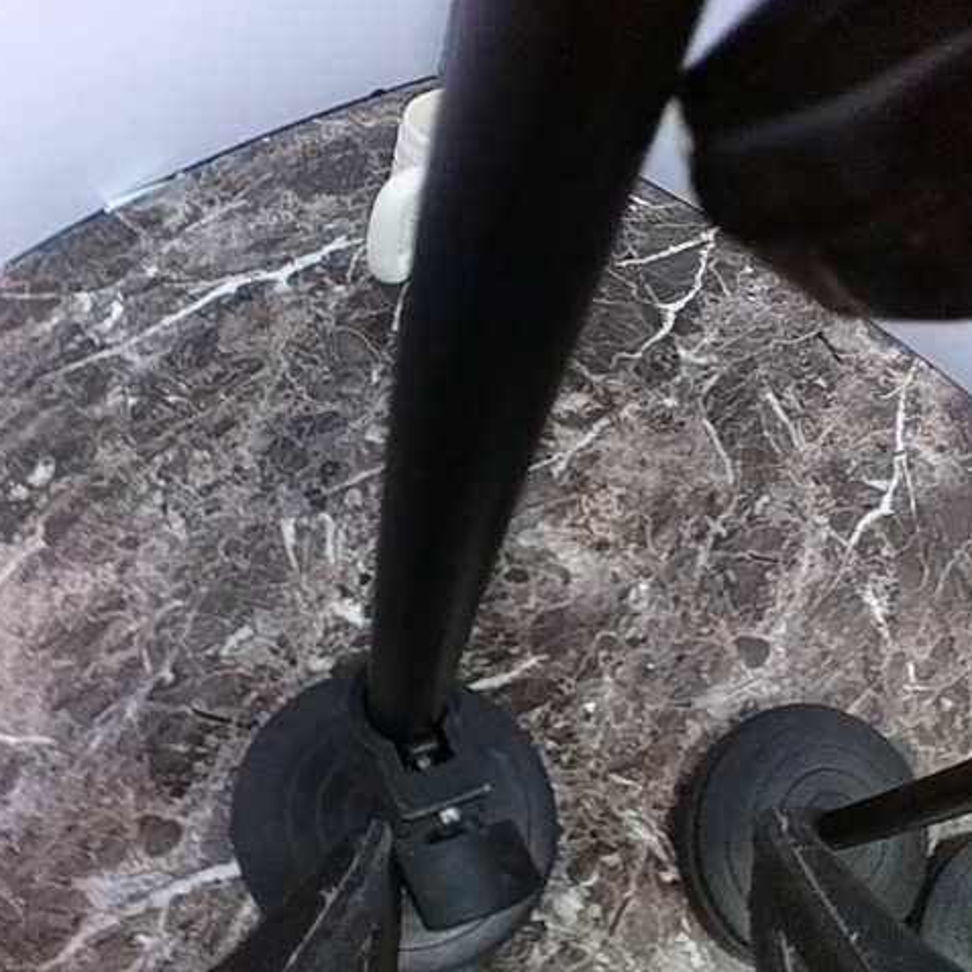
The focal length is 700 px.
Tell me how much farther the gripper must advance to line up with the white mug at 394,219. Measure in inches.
roughly 11.1 in
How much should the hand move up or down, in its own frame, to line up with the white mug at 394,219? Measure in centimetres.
7.7 cm up
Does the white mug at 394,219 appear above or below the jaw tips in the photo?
above
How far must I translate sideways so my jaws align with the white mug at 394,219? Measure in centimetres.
8.5 cm to the left
